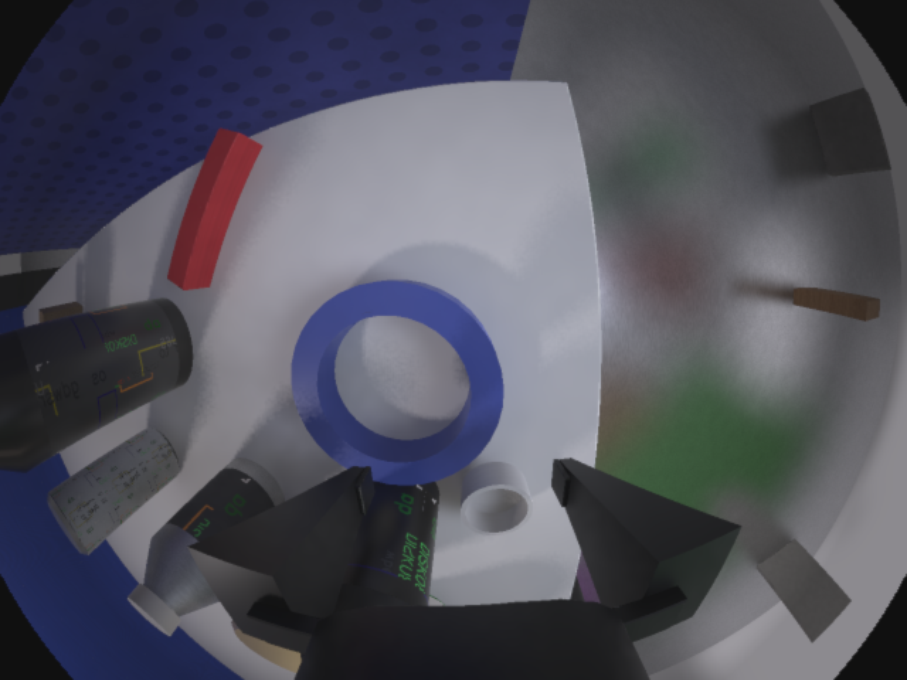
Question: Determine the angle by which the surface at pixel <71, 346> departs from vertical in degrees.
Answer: about 0 degrees

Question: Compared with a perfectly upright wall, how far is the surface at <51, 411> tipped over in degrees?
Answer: about 0 degrees

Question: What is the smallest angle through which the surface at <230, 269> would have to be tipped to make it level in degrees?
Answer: about 0 degrees

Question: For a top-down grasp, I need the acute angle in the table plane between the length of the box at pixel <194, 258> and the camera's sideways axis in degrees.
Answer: about 63 degrees

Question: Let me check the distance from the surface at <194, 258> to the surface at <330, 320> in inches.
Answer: about 3.9 in

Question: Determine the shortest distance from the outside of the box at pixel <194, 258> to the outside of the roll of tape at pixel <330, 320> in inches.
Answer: about 3.4 in

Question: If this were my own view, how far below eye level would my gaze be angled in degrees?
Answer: about 78 degrees

